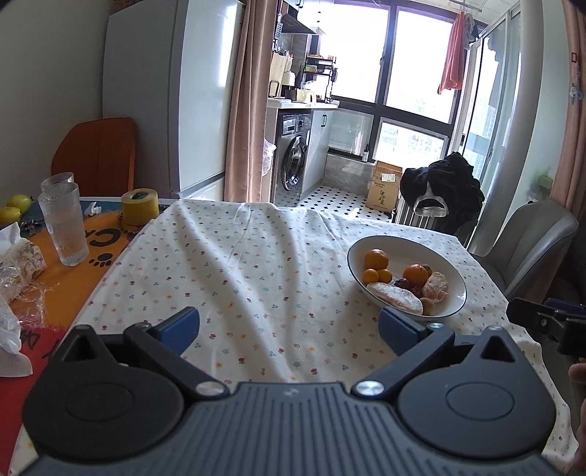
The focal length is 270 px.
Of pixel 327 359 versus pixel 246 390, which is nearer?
pixel 246 390

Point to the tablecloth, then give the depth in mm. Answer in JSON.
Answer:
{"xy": [235, 264], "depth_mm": 420}

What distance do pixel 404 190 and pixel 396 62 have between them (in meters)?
1.865

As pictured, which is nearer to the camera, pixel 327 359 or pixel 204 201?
pixel 327 359

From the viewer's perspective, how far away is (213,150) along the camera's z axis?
113.8cm

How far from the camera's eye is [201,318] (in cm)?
31.6

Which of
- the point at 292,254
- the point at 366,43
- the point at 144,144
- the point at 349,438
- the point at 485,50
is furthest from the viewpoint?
the point at 366,43

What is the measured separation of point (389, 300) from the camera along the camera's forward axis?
36.0 centimetres

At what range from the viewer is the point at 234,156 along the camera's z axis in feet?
4.122

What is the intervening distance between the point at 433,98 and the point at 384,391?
298.1cm

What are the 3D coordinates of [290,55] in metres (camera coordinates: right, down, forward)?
(0.011, -1.947, 2.318)

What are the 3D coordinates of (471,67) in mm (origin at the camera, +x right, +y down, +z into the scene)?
(1475, -1438, 1485)

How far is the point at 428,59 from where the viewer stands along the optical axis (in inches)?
77.45

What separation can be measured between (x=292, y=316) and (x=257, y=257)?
0.450ft

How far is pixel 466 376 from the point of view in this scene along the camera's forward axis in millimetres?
56

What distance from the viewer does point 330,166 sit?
2.925 m

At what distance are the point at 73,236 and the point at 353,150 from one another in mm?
2899

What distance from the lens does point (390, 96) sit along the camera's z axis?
2.375 m
